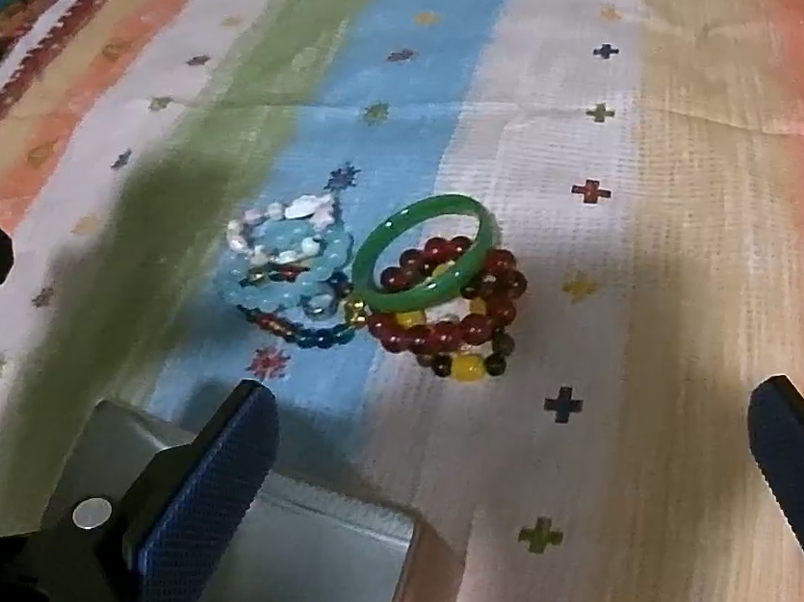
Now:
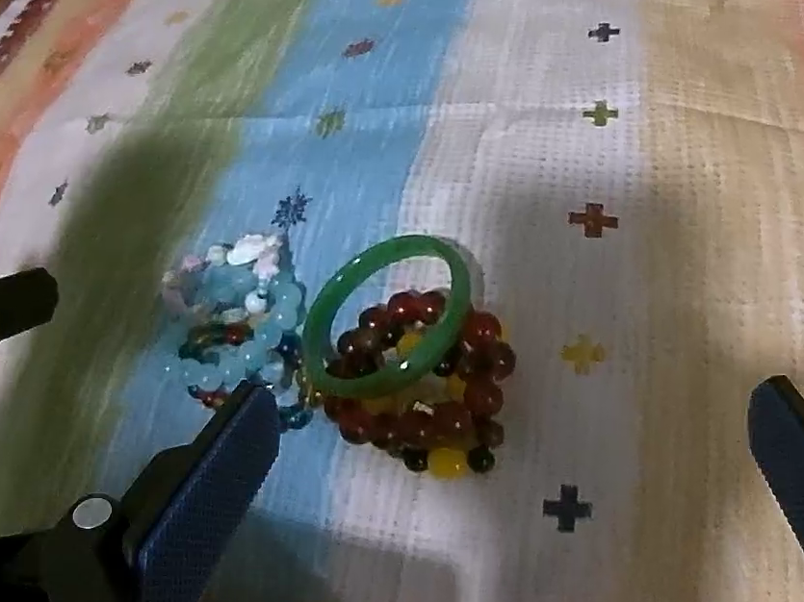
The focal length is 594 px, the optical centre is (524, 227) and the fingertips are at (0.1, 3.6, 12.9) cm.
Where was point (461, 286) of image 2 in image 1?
[484, 235]
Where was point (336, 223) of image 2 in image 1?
[381, 189]
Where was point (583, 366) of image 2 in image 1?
[579, 297]
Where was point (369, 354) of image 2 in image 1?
[407, 282]
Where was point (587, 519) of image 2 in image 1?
[580, 413]
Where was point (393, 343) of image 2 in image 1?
[428, 273]
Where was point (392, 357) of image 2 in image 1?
[426, 283]
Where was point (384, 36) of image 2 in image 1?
[422, 48]
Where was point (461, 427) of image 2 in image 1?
[481, 334]
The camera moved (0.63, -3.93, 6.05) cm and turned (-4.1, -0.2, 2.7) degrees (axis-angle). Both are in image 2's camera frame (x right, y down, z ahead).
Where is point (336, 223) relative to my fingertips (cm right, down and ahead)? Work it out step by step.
Match in image 1: (381, 189)
Lens distortion: small
With the camera's turn undone = (381, 189) rotated by (4.1, 0.2, -2.7) degrees = (380, 153)
Shift in y = 153 − 223 = -70 px
Pixels from centre = 153 − 227 = -74 px
Depth = (focal length × move down − pixels from centre × move ahead) ÷ shift = (594 × (-3.93) − (-74) × 6.05) ÷ (-70) = (-2334.42 − (-447.7)) ÷ (-70) = -1886.72 ÷ (-70) = 27.0 cm
Right of the camera ≈ -8.8 cm
Down from the camera ≈ -0.2 cm
Offset = (right, down, depth) − fingertips = (-8.8, -0.2, 27.0) − (0.1, 3.6, 12.9) = (-8.9, -3.8, 14.1) cm
Is that point where the fingertips would close? no
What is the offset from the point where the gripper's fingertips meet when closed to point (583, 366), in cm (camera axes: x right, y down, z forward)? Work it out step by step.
Match in image 1: (579, 297)
Lens distortion: small
With the camera's turn undone = (579, 297) rotated by (4.1, 0.2, -2.7) degrees = (583, 252)
Shift in y = 252 − 366 = -114 px
Pixels from centre = 252 − 227 = 25 px
Depth = (focal length × move down − pixels from centre × move ahead) ÷ shift = (594 × (-3.93) − 25 × 6.05) ÷ (-114) = (-2334.42 − 151.25) ÷ (-114) = -2485.67 ÷ (-114) = 21.8 cm
Right of the camera = (x − centre x) × depth ÷ focal length = (583 − 524) × 21.8 ÷ 594 = 2.2 cm
Down from the camera = (y − centre y) × depth ÷ focal length = (366 − 227) × 21.8 ÷ 594 = 5.1 cm
Offset = (right, down, depth) − fingertips = (2.2, 5.1, 21.8) − (0.1, 3.6, 12.9) = (2.1, 1.5, 8.9) cm
Is that point where the fingertips would close? no
